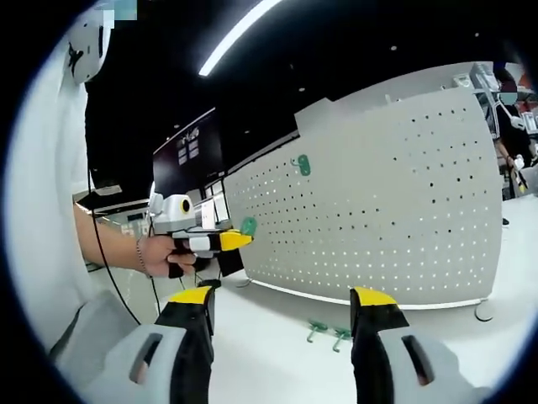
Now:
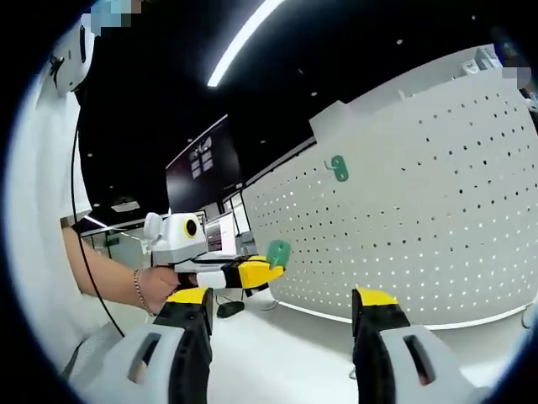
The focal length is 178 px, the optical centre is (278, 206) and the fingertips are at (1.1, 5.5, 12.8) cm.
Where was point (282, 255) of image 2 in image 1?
[251, 227]
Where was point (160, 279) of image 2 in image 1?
[160, 244]
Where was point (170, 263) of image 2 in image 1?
[168, 232]
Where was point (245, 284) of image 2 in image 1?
[224, 247]
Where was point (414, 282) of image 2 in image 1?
[375, 263]
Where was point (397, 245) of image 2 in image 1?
[360, 229]
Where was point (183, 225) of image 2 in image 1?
[180, 203]
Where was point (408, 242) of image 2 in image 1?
[371, 227]
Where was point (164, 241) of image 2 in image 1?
[164, 215]
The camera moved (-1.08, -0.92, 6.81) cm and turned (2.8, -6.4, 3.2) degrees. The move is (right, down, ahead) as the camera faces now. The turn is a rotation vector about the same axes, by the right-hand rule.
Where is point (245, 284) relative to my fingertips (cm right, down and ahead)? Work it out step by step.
Same point in image 1: (224, 247)
Lens distortion: too large to triangulate
Depth ≈ 16.3 cm
Right of the camera ≈ -3.3 cm
Down from the camera ≈ 7.8 cm
Offset = (right, down, depth) - fingertips = (-3.3, 7.8, 16.3) - (1.1, 5.5, 12.8) = (-4.4, 2.3, 3.5) cm
If I closed now, would that point be between the fingertips? no
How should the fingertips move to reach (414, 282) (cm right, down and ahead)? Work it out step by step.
Same point in image 1: (375, 263)
Lens distortion: too large to triangulate
Depth ≈ 20.2 cm
Right of the camera ≈ 21.3 cm
Down from the camera ≈ 12.0 cm
Offset = (right, down, depth) - fingertips = (21.3, 12.0, 20.2) - (1.1, 5.5, 12.8) = (20.2, 6.5, 7.4) cm
If I closed now, would that point be between the fingertips? no
